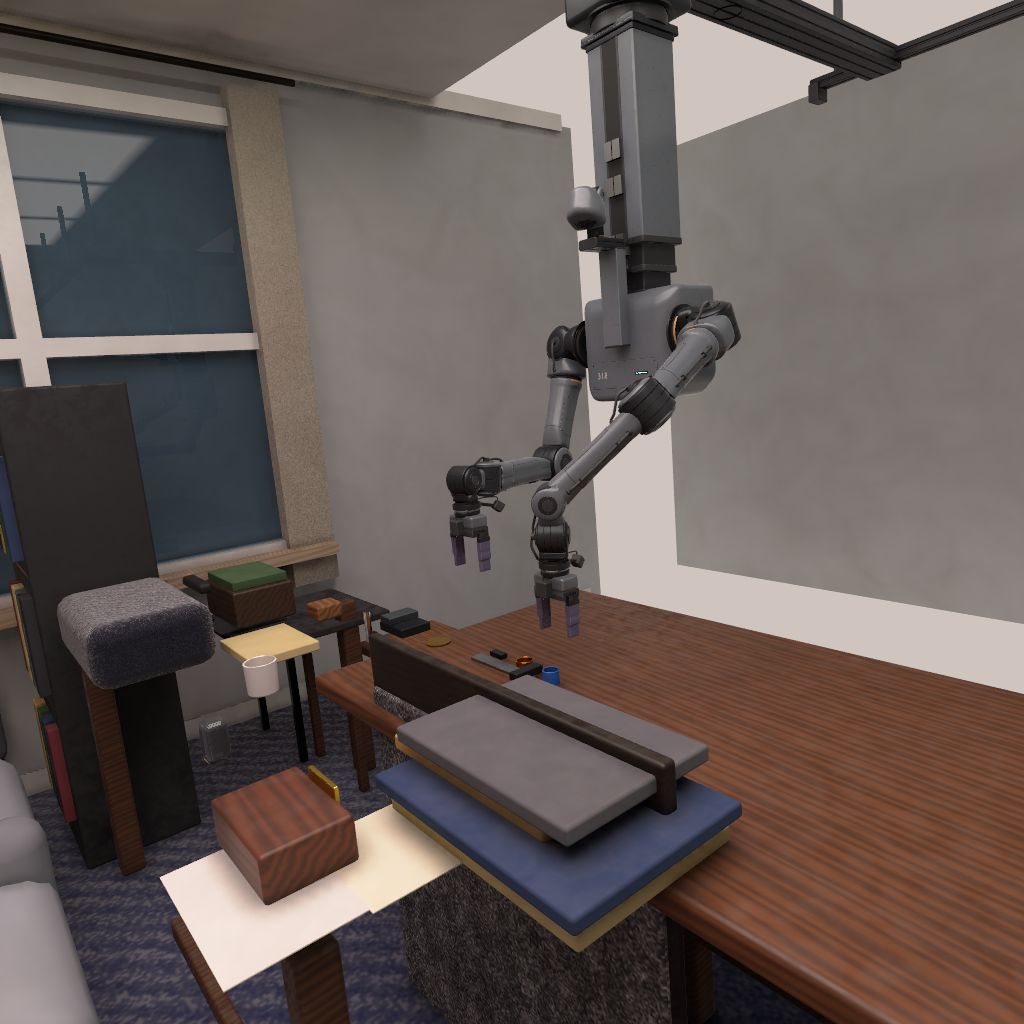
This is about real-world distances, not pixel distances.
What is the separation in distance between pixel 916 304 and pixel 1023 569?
148.2 centimetres

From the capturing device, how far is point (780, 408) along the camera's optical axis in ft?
15.293

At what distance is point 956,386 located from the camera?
3.862 meters

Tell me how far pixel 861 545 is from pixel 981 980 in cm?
391.5

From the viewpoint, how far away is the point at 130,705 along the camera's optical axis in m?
2.434

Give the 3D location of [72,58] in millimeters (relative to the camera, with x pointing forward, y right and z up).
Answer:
(2813, -1674, 1727)

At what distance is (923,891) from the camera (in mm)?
974

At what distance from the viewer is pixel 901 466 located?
4148 millimetres

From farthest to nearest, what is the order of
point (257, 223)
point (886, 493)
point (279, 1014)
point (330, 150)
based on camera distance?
point (886, 493)
point (330, 150)
point (257, 223)
point (279, 1014)

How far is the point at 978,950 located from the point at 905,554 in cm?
375.9

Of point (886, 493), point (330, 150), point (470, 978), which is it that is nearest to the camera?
point (470, 978)

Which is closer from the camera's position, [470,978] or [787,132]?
[470,978]

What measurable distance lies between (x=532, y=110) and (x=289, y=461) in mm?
2472

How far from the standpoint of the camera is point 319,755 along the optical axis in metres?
3.018

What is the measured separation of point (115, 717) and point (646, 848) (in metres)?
1.933

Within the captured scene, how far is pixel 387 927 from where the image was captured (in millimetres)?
2033

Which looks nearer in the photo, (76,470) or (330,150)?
(76,470)

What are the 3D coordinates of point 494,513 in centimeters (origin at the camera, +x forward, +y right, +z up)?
(427.6, -10.1, -0.9)

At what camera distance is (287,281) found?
3262mm

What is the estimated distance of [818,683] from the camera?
1619 millimetres

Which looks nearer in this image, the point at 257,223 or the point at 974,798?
the point at 974,798

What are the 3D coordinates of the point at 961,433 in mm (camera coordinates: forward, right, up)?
(3882, 2362, 413)

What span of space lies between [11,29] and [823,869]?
3.397 m
